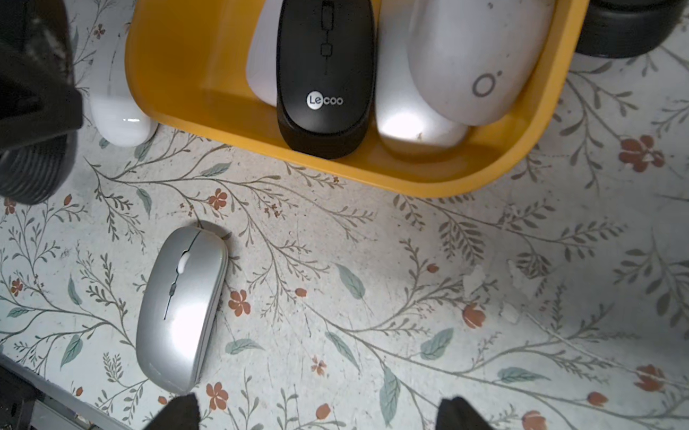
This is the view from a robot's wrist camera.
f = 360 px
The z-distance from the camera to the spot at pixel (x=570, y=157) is 0.209 m.
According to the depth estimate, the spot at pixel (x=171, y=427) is 0.079 m from the camera.
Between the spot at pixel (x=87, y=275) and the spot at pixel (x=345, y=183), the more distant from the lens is the spot at pixel (x=87, y=275).
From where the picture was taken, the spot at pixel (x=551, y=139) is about 0.212 m away.
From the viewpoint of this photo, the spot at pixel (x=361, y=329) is 0.231 m away.
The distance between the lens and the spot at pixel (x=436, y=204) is 0.226 m.
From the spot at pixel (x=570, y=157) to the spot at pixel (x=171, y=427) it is 0.223 m.
